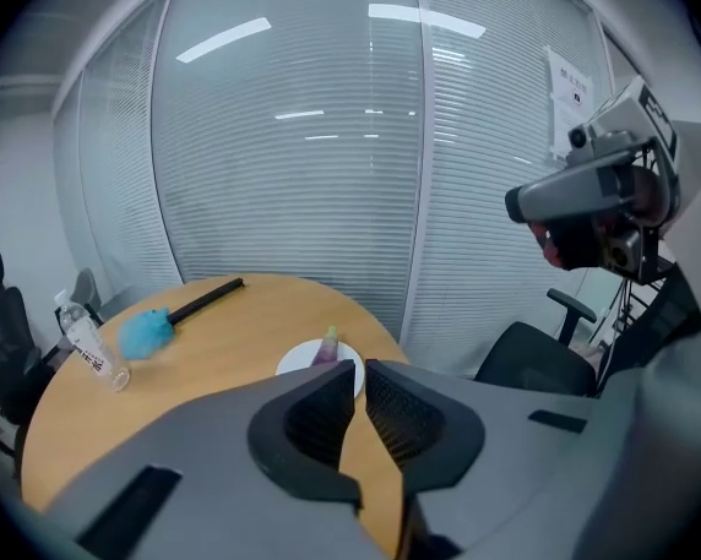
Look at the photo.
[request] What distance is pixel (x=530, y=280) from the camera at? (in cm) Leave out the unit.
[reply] 64.3
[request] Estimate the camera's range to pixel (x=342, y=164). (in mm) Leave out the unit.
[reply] 510
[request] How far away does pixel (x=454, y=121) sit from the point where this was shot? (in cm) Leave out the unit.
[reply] 40.8
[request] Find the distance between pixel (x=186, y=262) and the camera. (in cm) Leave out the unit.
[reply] 71.3
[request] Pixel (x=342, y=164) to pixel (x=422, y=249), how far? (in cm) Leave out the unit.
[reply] 38.7
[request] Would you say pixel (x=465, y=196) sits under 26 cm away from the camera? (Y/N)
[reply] N
